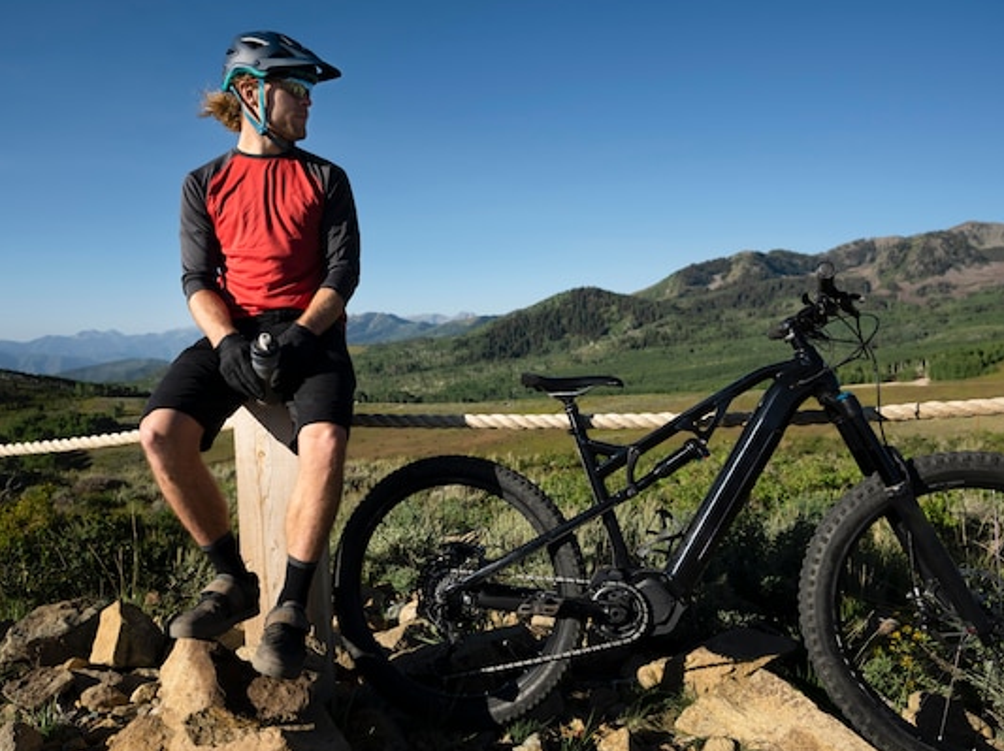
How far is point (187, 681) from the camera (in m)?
2.176
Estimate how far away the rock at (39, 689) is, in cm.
263.7
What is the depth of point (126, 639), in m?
2.900
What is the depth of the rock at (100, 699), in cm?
259.4
